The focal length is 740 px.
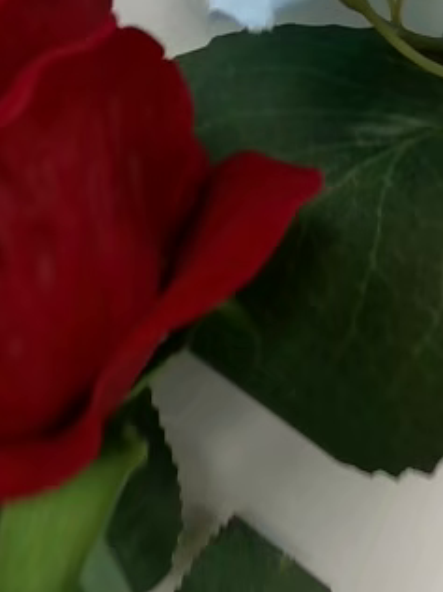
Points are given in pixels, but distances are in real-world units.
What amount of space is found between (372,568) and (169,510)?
0.057 meters

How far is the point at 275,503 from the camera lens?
0.481 ft

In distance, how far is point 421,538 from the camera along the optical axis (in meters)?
0.158

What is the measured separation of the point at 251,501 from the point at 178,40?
0.091m

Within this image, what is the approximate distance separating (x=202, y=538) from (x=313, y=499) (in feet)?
0.082

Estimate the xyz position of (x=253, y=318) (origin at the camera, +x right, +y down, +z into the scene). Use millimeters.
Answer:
(5, 4, 110)

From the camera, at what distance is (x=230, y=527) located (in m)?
0.135

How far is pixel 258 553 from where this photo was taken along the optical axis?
0.135 metres

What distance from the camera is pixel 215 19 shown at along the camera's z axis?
5.72 inches

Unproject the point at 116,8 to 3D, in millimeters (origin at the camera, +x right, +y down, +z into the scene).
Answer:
(-19, -52, 140)

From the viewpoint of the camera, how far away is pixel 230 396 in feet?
0.471

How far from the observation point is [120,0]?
140 millimetres

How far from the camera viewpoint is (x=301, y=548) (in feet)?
0.486
